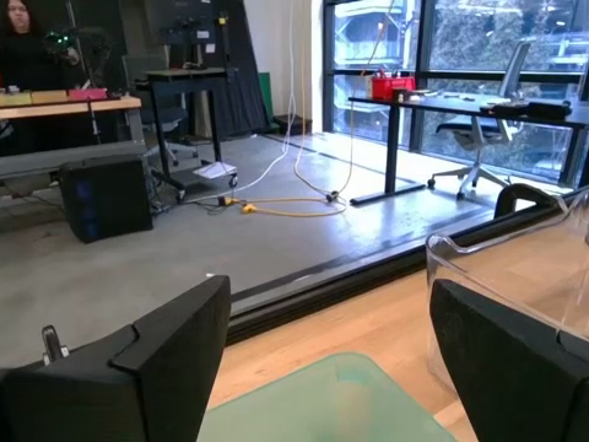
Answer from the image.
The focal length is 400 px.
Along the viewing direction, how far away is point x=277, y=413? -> Somewhere near 21.5 cm.
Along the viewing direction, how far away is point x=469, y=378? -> Somewhere near 8.6 cm.
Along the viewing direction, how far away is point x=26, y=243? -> Somewhere near 251.1 cm.
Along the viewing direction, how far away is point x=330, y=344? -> Somewhere near 34.9 cm.
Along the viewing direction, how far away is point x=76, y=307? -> Somewhere near 186.3 cm.
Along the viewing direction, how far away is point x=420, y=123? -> Somewhere near 419.5 cm.
